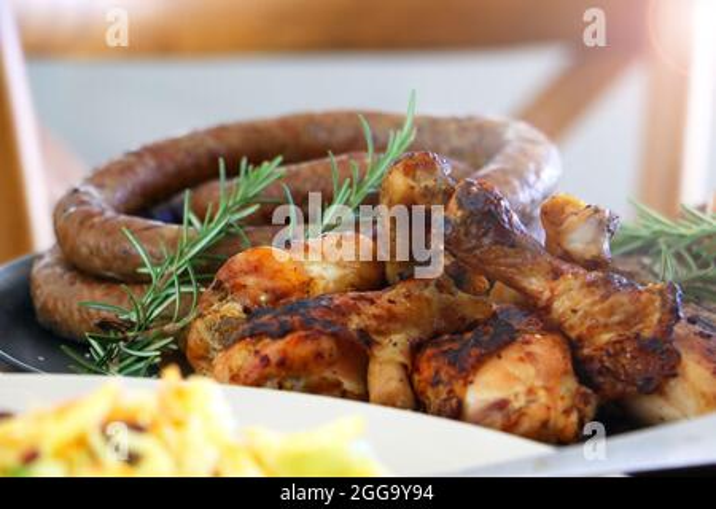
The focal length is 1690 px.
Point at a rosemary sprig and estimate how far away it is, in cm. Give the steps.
Position in the image: (171, 282)
Endpoints: (99, 373), (276, 158)
Apparent span = sqrt((276 - 99)^2 + (373 - 158)^2) = 278 px
Real span ≈ 11.0 cm
Distance from the camera = focal length * real span / apparent span = 1690 * 11.0 / 278 = 66.9 cm
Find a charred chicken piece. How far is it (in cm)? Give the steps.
Position in the image: (347, 339)
Endpoints: (214, 368), (490, 310)
Apparent span = sqrt((490 - 214)^2 + (368 - 310)^2) = 282 px
Real span ≈ 9.5 cm
Distance from the camera = focal length * real span / apparent span = 1690 * 9.5 / 282 = 56.9 cm
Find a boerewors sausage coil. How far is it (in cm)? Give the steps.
Position in the image: (252, 140)
Endpoints: (37, 260), (529, 126)
Apparent span = sqrt((529 - 37)^2 + (260 - 126)^2) = 510 px
Real span ≈ 24.3 cm
Distance from the camera = focal length * real span / apparent span = 1690 * 24.3 / 510 = 80.5 cm
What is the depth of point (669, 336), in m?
0.557
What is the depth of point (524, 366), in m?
0.548
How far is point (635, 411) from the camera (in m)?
0.576
